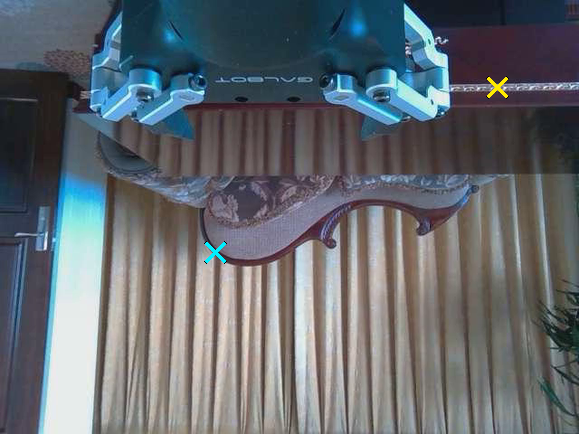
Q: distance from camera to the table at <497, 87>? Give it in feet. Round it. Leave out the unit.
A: 2
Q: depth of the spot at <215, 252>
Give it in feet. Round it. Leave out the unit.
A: 7
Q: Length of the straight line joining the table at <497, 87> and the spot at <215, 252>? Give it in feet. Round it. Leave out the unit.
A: 6
